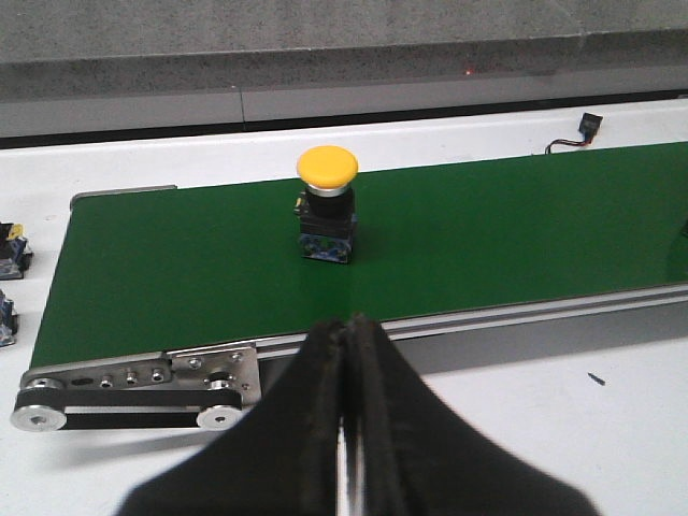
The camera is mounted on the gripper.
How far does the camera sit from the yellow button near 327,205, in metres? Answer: 0.32 metres
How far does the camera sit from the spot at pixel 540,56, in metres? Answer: 0.58 metres
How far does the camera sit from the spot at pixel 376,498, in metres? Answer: 0.07 metres
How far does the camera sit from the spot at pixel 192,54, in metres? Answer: 0.51 metres
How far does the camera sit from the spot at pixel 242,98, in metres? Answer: 0.57 metres
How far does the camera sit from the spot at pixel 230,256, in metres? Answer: 0.36 metres
